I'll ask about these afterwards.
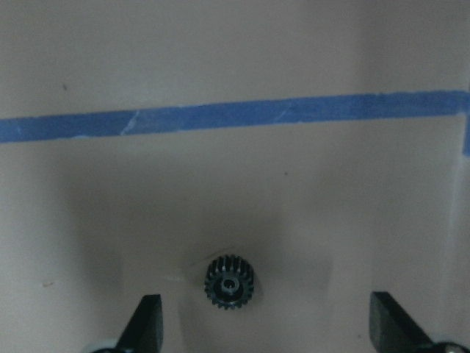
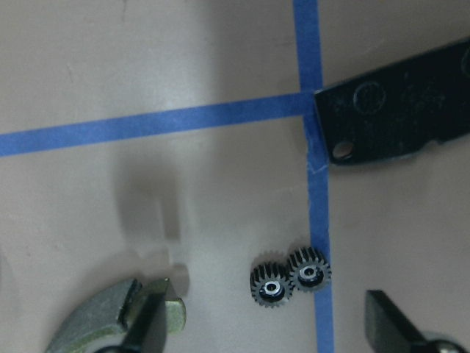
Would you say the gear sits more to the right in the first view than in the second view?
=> no
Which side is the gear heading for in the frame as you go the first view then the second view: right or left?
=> right
